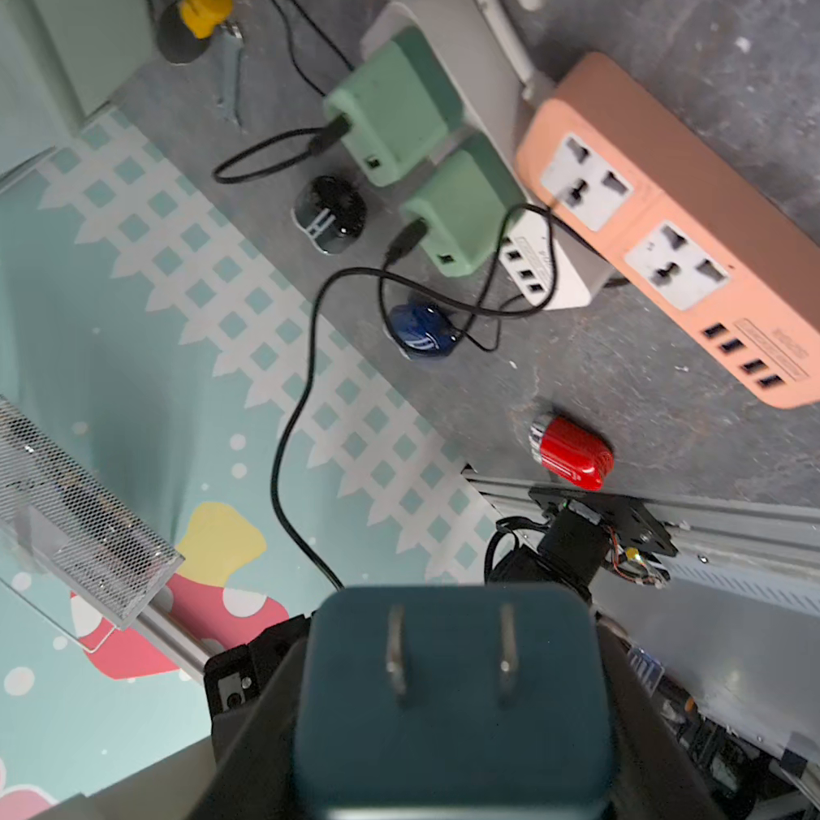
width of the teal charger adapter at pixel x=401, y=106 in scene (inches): 2.0
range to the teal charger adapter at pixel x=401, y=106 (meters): 0.222
